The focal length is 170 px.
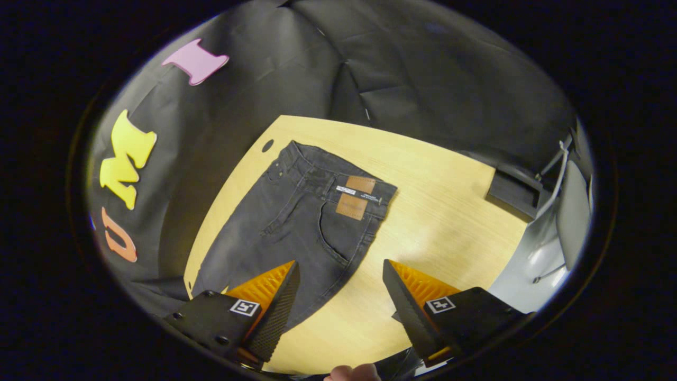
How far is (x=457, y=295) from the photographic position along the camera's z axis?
0.061m

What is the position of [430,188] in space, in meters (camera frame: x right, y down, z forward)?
(0.111, -0.009, 0.187)

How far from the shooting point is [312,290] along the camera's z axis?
19.5 cm

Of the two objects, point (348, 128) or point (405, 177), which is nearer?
point (405, 177)

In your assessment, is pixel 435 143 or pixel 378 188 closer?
pixel 378 188

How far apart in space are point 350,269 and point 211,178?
0.601 meters

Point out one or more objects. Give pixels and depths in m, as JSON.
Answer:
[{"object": "dark jeans", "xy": [301, 222], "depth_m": 0.253}]

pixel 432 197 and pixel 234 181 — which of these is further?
pixel 234 181

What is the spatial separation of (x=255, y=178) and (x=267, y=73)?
0.436 meters

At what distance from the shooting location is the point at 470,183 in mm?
161

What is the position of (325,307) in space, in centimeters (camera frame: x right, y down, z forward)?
(-1.9, 16.9, 17.9)

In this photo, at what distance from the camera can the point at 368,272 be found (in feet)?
0.587

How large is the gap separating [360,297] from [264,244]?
0.660 feet

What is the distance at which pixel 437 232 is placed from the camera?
161 mm

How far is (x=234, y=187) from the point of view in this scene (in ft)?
1.558

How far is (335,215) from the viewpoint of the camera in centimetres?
22.6

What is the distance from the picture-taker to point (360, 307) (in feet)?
0.527

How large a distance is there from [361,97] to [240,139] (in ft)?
1.938
